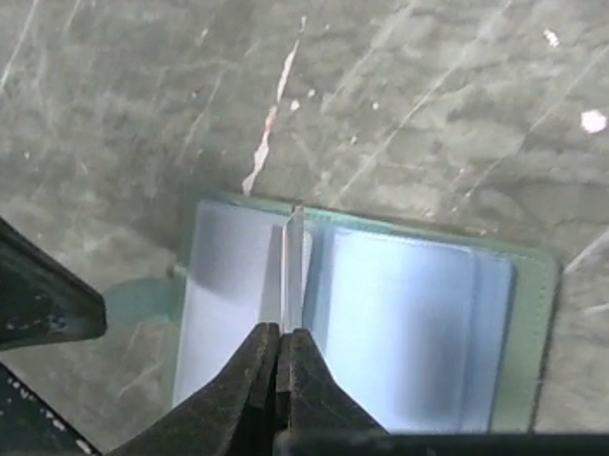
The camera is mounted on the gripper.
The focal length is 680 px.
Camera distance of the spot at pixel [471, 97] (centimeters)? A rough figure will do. 23
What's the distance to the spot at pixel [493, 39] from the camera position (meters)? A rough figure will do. 0.23
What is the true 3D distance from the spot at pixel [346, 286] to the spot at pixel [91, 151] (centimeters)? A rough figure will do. 16
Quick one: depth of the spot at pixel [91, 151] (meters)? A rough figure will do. 0.34
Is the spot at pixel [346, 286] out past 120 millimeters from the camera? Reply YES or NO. YES
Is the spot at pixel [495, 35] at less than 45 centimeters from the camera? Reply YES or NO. YES
